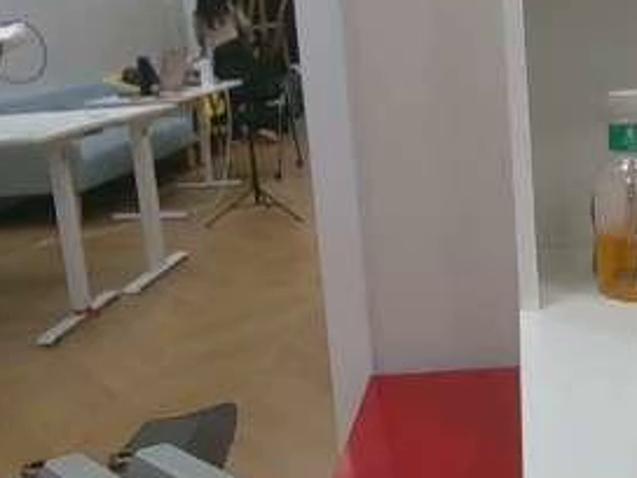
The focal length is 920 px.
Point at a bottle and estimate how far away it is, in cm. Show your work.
Location: (628, 207)
Edge pixels: (631, 90), (631, 301)
Apparent size = 301 - 90 = 211 px
Real size ~ 20.3 cm
Distance from the camera = focal length * real size / apparent size = 920 * 20.3 / 211 = 88.5 cm
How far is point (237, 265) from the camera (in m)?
4.076
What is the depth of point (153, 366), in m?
2.945
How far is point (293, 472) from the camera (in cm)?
220.3
